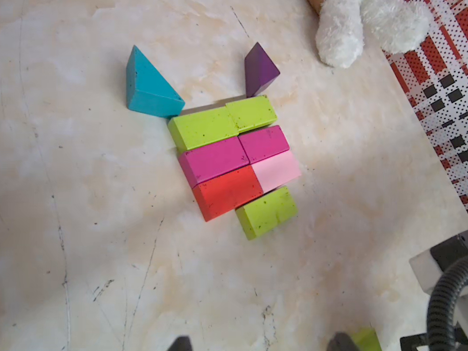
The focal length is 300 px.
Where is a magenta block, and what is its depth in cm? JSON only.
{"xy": [207, 162], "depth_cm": 26.2}
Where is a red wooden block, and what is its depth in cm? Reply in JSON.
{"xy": [230, 190], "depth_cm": 26.6}
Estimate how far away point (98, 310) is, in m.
0.195
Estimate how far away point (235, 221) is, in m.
0.276
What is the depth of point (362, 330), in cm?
31.9
